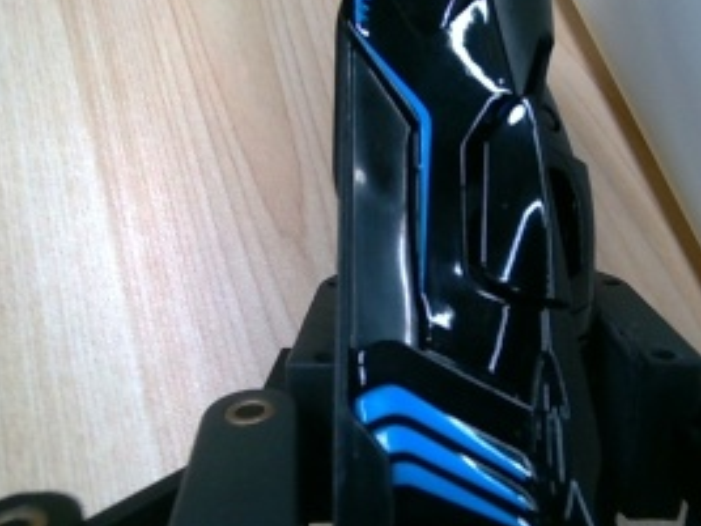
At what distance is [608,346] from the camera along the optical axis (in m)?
0.077

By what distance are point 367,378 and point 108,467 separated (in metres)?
0.071

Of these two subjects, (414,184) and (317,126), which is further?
(317,126)

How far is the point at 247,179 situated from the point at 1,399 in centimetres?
6.8

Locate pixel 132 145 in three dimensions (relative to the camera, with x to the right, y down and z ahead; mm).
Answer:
(-52, -28, 145)

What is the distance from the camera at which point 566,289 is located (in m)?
0.073

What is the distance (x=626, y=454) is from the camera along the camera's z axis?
7.1 cm

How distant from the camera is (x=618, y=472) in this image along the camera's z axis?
72mm

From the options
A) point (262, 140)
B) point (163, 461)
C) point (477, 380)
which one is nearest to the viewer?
point (477, 380)

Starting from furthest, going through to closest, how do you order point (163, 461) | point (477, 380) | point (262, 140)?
point (262, 140)
point (163, 461)
point (477, 380)

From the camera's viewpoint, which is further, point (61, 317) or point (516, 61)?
point (61, 317)

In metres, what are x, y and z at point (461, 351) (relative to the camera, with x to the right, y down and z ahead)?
(0.014, 0.011, 0.069)

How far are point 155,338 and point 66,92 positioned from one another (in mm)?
71

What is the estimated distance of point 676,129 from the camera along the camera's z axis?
13.8cm

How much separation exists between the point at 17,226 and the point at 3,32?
5.9 cm

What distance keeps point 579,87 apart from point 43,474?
151 millimetres

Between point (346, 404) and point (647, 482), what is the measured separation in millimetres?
41

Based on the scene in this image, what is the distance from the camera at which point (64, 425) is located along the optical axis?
4.69 inches

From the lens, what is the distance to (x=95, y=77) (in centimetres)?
15.4

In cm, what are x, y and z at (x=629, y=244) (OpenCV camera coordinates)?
(6.5, -0.4, 12.7)

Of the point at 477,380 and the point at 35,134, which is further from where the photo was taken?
the point at 35,134

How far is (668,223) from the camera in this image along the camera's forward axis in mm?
128

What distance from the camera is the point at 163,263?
13.2 centimetres
